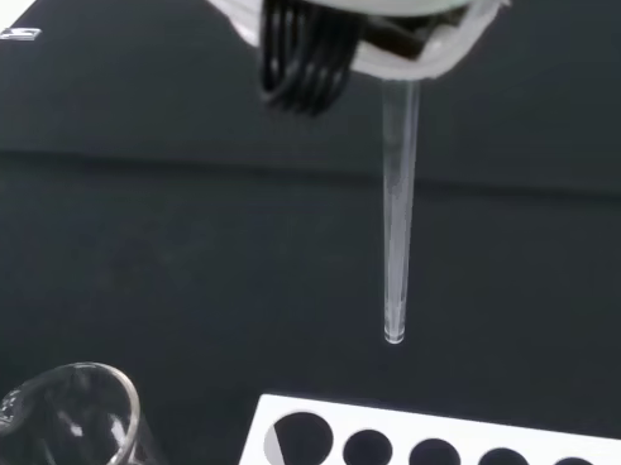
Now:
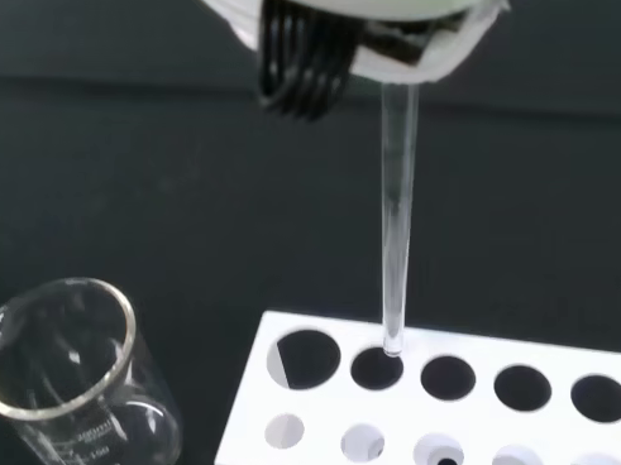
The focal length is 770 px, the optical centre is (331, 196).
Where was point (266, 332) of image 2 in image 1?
[262, 415]
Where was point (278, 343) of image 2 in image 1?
[275, 425]
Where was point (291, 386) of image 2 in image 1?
out of view
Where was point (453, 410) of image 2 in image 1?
out of view
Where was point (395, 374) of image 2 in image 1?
[384, 457]
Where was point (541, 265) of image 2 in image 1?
[526, 342]
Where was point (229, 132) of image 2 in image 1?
[229, 207]
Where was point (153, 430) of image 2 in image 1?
out of view
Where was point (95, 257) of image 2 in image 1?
[99, 332]
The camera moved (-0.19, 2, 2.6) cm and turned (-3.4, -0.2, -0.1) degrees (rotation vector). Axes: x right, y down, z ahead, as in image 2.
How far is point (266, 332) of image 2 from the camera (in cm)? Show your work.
Match in image 1: (262, 415)
Lens distortion: small
Without the rotation = (262, 415) rotated by (3.4, 0.2, 0.1) degrees = (265, 366)
Shift in y = 366 - 332 = 34 px
Pixels from centre = 366 - 196 = 170 px
Depth = (focal length * move down - pixels from centre * move ahead) / shift = (770 * 2 - 170 * 2.6) / 34 = (1540 - 442) / 34 = 1098 / 34 = 32.3 cm
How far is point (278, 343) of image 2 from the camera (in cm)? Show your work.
Match in image 1: (275, 425)
Lens distortion: small
Without the rotation = (275, 425) rotated by (3.4, 0.2, 0.1) degrees = (278, 376)
Shift in y = 376 - 343 = 33 px
Pixels from centre = 376 - 196 = 180 px
Depth = (focal length * move down - pixels from centre * move ahead) / shift = (770 * 2 - 180 * 2.6) / 33 = (1540 - 468) / 33 = 1072 / 33 = 32.5 cm
